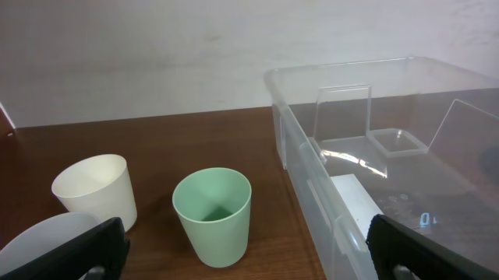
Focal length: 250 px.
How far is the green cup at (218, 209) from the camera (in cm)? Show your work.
Physical size ≈ 10.1 cm
Edges: (200, 170), (240, 257)
Apparent size = √((240 - 200)² + (257 - 170)²) = 96 px
Depth = focal length · physical size / apparent size = 250 · 10.1 / 96 = 26.3 cm
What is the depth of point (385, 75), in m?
0.422
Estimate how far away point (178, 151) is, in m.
0.477
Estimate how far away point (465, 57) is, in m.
0.599
